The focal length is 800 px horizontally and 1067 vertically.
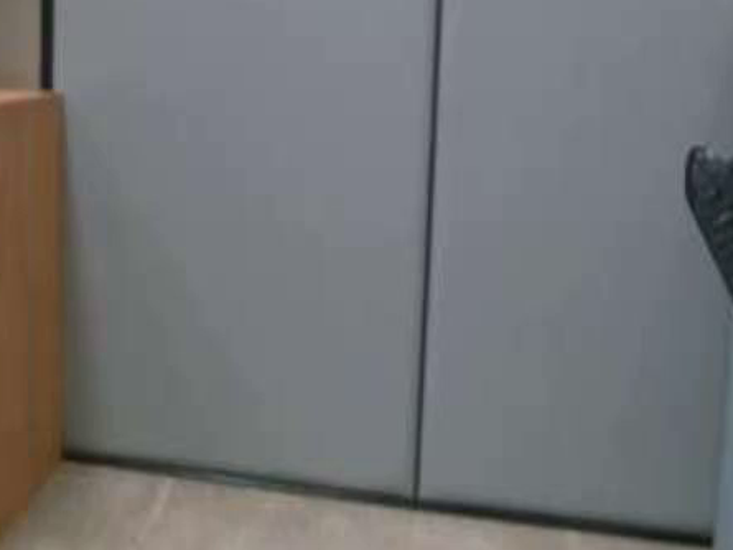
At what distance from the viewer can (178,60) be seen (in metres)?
1.157

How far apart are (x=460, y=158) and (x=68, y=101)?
596 mm

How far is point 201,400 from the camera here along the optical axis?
1.272m

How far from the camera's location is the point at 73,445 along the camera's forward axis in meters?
1.302

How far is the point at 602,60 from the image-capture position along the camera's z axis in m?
1.118

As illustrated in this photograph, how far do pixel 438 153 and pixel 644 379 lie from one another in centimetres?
37.7

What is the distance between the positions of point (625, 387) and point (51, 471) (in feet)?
2.851

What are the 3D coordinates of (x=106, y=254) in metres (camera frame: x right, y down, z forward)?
(-0.412, -0.023, 1.229)

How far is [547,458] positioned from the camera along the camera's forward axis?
4.095ft

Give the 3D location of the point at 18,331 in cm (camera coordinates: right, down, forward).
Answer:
(-49.2, 6.2, 109.1)

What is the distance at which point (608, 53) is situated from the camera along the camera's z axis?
3.661 feet

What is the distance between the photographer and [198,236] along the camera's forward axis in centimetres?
121.5

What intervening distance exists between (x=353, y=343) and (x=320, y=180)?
19.4 centimetres

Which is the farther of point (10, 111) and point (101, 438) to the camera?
point (101, 438)

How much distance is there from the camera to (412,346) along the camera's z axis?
1.228 metres

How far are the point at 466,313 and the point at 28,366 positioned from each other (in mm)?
641

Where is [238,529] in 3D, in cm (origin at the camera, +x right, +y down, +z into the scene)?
(-19.0, 27.5, 118.1)

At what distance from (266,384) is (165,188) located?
0.907 feet

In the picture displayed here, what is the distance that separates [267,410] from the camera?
1267 mm
